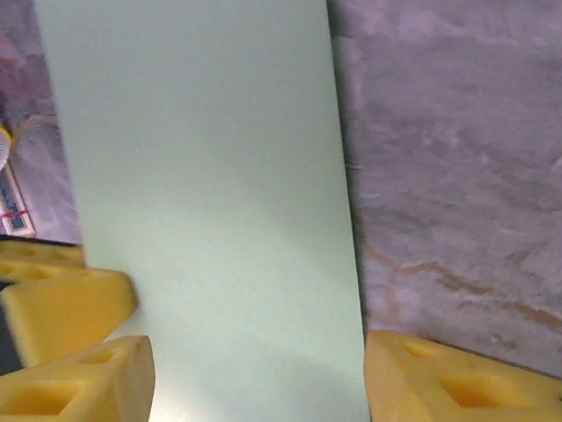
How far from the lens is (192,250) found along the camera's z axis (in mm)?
133

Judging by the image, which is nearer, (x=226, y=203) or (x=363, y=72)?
(x=363, y=72)

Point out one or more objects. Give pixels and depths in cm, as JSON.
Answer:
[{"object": "sheet", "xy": [198, 147], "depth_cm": 12.1}]

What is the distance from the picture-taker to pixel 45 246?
16.4 centimetres

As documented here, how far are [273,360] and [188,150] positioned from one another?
0.07 m

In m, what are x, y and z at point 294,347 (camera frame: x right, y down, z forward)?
(0.004, 0.039, 0.124)

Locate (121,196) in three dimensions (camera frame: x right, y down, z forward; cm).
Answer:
(-5.5, -0.5, 14.4)

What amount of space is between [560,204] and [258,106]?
68 millimetres

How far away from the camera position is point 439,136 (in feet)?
0.28

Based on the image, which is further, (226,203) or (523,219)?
(226,203)

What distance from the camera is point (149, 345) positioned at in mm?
91

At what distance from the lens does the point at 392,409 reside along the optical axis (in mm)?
81

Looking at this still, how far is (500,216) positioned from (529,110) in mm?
19

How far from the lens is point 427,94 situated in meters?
0.09

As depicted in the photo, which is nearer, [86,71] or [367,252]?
[367,252]

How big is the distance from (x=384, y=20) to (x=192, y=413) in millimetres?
144

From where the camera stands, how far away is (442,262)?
0.301 feet

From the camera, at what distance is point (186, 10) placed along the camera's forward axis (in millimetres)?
112
